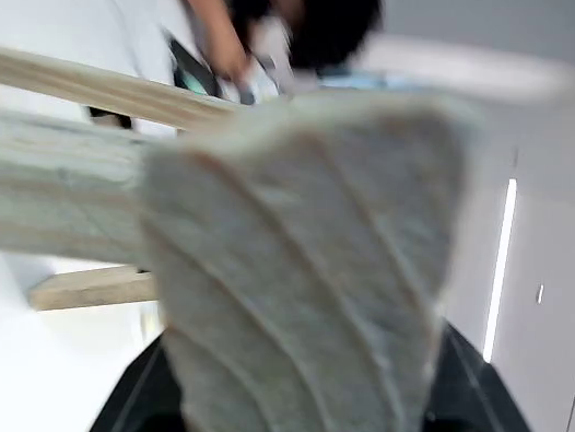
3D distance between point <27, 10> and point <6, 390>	30.5 centimetres
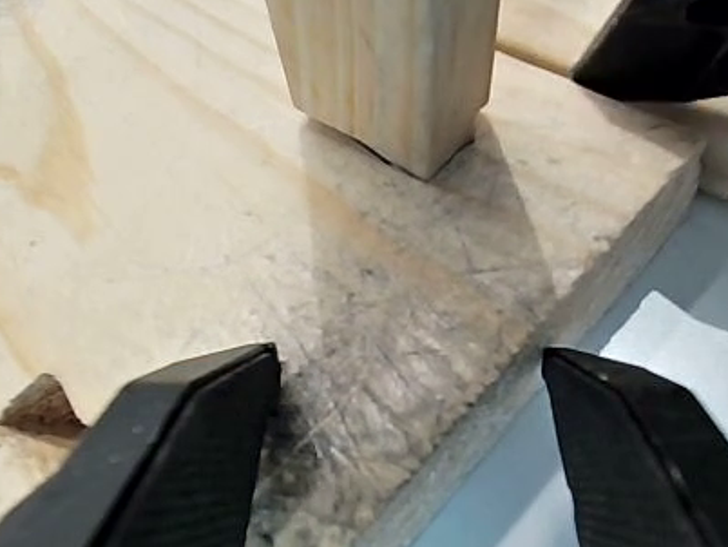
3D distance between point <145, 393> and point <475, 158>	7.6 centimetres
